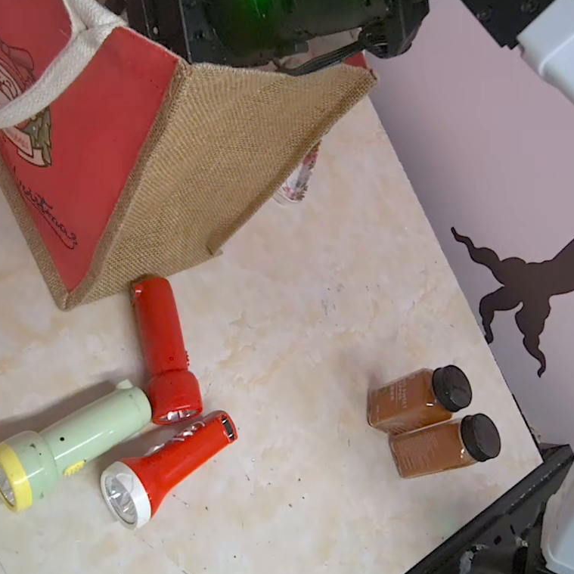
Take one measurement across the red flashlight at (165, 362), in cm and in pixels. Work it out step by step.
True size ≈ 12.5 cm
Edges: (144, 278), (180, 421)
Size in pixels = sqrt((180 - 144)^2 + (421 - 278)^2) = 147 px
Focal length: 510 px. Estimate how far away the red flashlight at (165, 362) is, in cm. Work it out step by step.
Distance = focal length * true size / size in pixels = 510 * 12.5 / 147 = 43.4 cm
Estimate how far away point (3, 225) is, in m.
0.435
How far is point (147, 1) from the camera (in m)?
0.289
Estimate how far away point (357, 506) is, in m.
0.522
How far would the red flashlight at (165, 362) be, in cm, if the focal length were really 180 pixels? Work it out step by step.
Distance = focal length * true size / size in pixels = 180 * 12.5 / 147 = 15.3 cm
